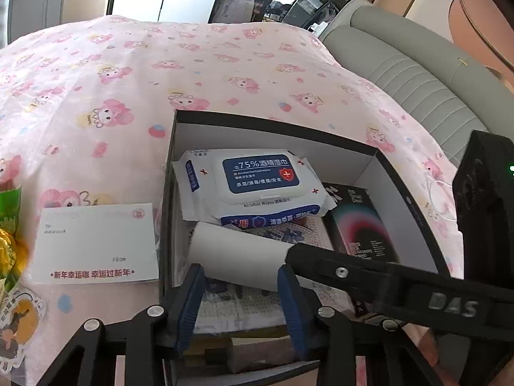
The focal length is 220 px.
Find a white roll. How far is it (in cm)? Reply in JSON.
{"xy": [236, 257], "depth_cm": 15.7}
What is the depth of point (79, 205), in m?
0.197
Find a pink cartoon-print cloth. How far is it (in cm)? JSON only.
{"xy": [67, 113], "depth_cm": 25.7}
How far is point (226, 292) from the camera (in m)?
0.177
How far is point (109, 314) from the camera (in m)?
0.152
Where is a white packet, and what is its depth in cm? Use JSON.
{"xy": [243, 188], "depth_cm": 20.9}
